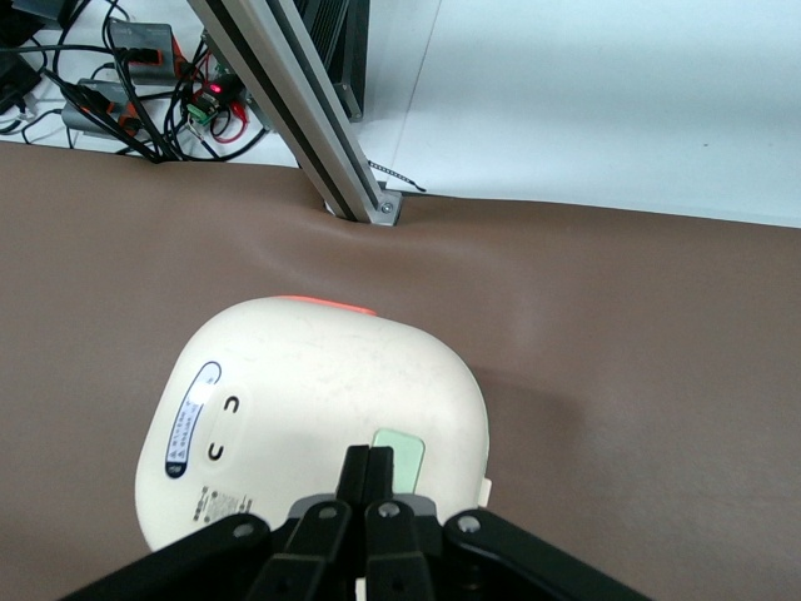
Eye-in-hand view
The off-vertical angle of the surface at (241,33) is 2 deg.
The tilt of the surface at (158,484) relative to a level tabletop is 8 deg.
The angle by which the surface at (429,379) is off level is 13 deg.
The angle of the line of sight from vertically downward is 23 deg.
